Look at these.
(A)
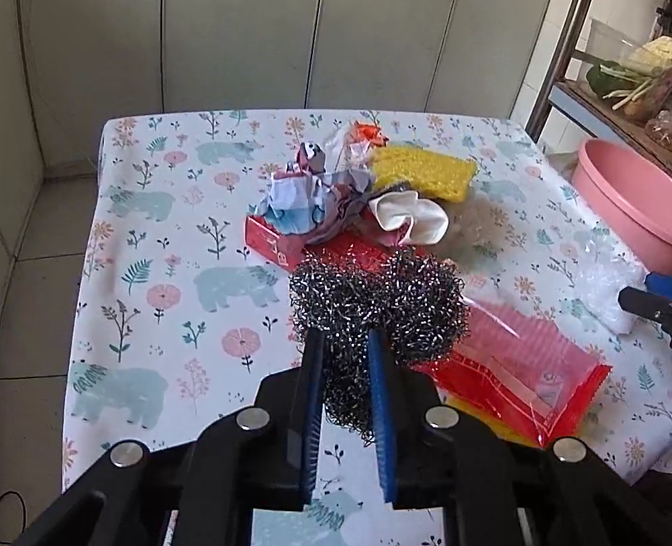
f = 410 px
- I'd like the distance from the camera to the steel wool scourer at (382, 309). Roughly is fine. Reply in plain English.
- The depth of the steel wool scourer at (382, 309) is 5 in.
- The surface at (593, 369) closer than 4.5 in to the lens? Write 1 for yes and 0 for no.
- 0
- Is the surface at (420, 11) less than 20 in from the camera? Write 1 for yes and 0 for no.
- 0
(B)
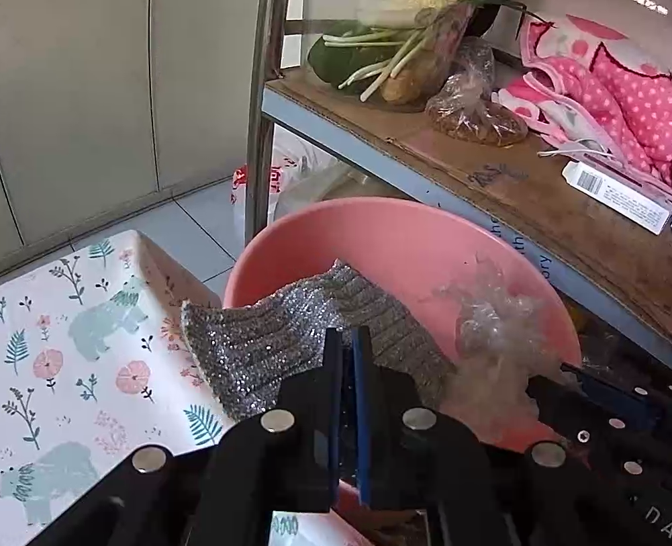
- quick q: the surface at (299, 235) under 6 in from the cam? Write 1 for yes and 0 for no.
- 0
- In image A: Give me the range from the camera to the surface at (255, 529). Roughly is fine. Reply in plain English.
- By my estimate, the surface at (255, 529) is 7 in from the camera.
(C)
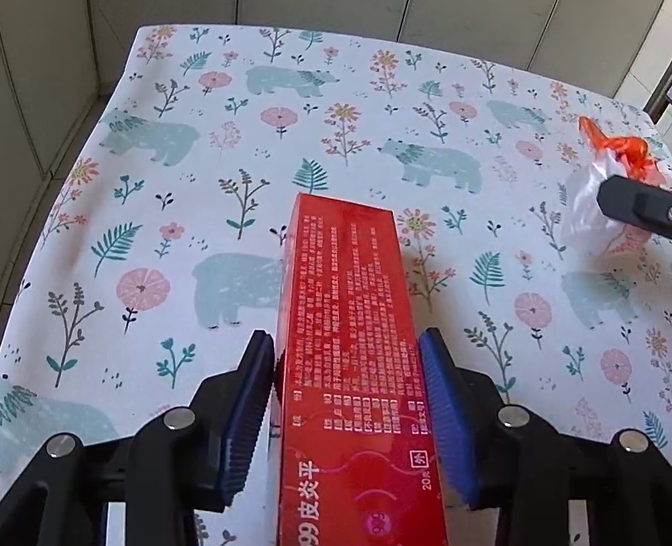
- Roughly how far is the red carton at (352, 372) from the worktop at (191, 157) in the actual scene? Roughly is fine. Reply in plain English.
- In the real scene, the red carton at (352, 372) and the worktop at (191, 157) are separated by 6 in, point to point.
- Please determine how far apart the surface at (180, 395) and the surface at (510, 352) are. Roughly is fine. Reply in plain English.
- A straight line from the surface at (180, 395) to the surface at (510, 352) would be 5 in long.
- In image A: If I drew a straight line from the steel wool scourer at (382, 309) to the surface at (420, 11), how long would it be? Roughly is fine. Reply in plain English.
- Measured in 3D, the distance from the steel wool scourer at (382, 309) to the surface at (420, 11) is 44 in.
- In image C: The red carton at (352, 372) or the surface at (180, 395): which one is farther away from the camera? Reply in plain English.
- Between the red carton at (352, 372) and the surface at (180, 395), the object deeper in the scene is the surface at (180, 395).
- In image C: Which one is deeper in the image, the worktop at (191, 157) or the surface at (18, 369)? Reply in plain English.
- Between the surface at (18, 369) and the worktop at (191, 157), the more distant from the lens is the worktop at (191, 157).
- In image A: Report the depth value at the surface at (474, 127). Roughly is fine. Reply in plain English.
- The photo places the surface at (474, 127) at a depth of 19 in.
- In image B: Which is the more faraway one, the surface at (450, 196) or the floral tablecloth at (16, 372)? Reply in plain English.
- Comparing how far the surface at (450, 196) and the floral tablecloth at (16, 372) are from the camera, the farther is the surface at (450, 196).
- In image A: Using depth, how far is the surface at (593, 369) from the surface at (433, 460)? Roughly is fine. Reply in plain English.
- The distance separating the surface at (593, 369) and the surface at (433, 460) is roughly 6 in.
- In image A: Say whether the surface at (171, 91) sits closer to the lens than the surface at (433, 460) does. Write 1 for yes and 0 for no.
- 0
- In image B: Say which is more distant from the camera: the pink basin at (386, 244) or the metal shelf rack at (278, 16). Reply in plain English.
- Of the pink basin at (386, 244) and the metal shelf rack at (278, 16), the more distant from the viewpoint is the metal shelf rack.
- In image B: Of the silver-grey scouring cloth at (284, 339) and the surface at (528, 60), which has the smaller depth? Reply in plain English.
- Of the silver-grey scouring cloth at (284, 339) and the surface at (528, 60), the lower depth value goes to the silver-grey scouring cloth at (284, 339).
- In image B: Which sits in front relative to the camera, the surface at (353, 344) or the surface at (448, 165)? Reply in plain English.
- Of the surface at (353, 344) and the surface at (448, 165), the one in front from the camera's view is the surface at (353, 344).
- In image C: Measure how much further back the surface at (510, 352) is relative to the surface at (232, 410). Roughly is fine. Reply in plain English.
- The additional distance from the camera to the surface at (510, 352), beyond the surface at (232, 410), is 3 in.
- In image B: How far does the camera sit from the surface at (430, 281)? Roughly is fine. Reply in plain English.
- The surface at (430, 281) sits 14 in from the camera.
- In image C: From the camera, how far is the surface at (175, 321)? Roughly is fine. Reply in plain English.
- The surface at (175, 321) lies at roughly 6 in from the camera.
